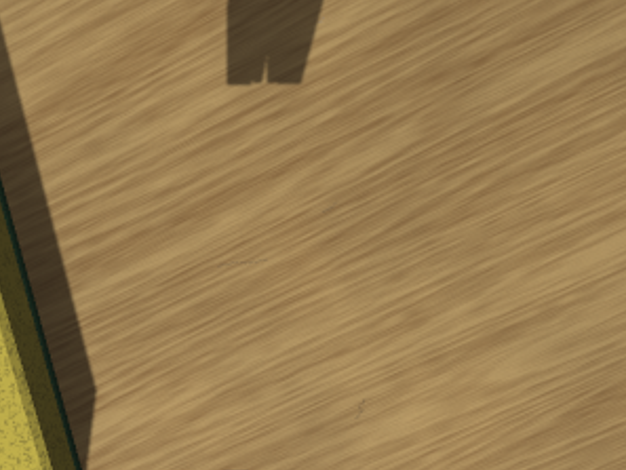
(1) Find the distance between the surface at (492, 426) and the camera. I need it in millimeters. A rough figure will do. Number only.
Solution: 241
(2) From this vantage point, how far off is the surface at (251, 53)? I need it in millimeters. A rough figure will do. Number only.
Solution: 204
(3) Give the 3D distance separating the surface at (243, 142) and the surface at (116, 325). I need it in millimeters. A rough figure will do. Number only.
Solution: 64
